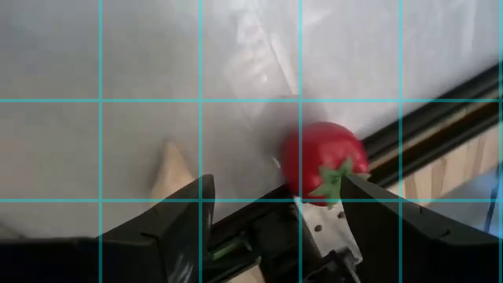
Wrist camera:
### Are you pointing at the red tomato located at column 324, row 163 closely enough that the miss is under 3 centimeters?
no

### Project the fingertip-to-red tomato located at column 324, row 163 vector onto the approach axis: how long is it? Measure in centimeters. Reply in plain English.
8.4 centimeters from the fingertips.

